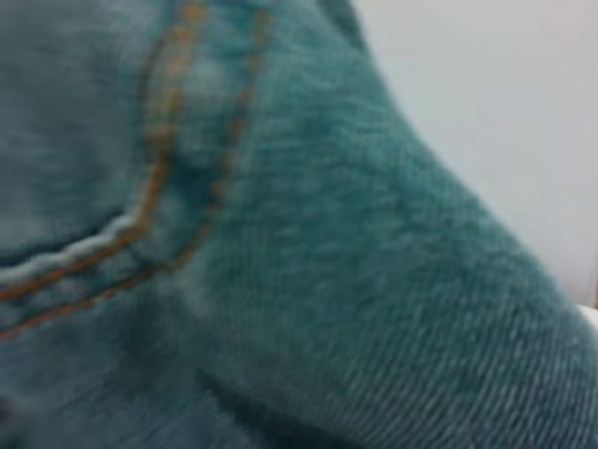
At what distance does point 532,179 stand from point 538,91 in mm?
99

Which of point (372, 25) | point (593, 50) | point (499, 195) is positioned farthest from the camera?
point (372, 25)

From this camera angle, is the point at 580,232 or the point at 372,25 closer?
the point at 580,232

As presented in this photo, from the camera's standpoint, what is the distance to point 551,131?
64.4cm

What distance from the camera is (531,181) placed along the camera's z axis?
0.666 meters

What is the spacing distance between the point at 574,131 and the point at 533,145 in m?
0.044

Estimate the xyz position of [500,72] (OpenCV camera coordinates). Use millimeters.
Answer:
(244, -183, 674)

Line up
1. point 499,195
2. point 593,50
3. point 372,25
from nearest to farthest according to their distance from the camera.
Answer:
1. point 593,50
2. point 499,195
3. point 372,25

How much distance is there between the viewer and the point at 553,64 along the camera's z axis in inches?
24.98

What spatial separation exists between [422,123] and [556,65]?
0.566ft

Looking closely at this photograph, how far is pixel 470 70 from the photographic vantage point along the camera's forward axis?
69.8 cm

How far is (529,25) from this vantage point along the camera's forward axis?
25.43 inches

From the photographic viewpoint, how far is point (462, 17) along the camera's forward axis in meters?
0.697

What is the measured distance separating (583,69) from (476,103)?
0.396ft

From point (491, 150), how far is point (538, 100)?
7.6cm

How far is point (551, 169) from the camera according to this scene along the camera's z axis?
64.9 centimetres

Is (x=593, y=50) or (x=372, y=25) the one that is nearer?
(x=593, y=50)

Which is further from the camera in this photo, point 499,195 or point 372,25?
point 372,25

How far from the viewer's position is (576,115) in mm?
626

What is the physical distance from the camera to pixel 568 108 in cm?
63.0

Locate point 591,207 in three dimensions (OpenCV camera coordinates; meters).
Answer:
(0.327, -0.023, 0.627)

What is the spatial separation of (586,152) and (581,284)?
0.485 ft

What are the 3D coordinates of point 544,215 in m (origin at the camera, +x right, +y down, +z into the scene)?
(0.290, -0.015, 0.661)
